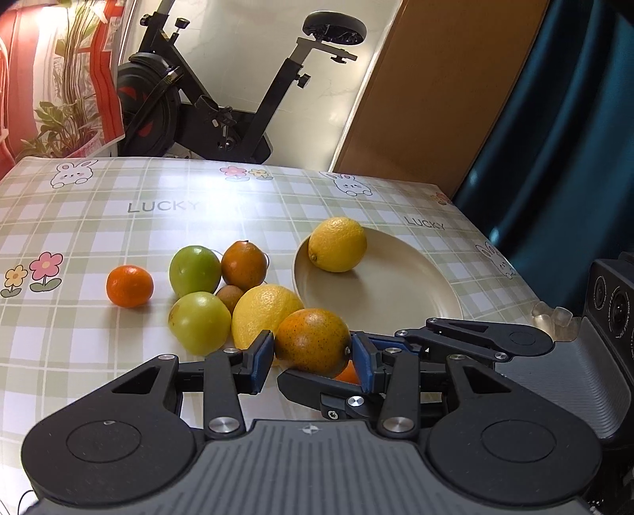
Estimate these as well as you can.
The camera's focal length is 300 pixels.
A grasp on the yellow fruit at pixel 337,244 requires a jaw opening of about 60 mm.
Depth-wise, of the cream plate and the exercise bike, the nearer is the cream plate.
Of the orange at pixel 128,285 and the yellow fruit at pixel 337,244, nearest the camera position is the orange.
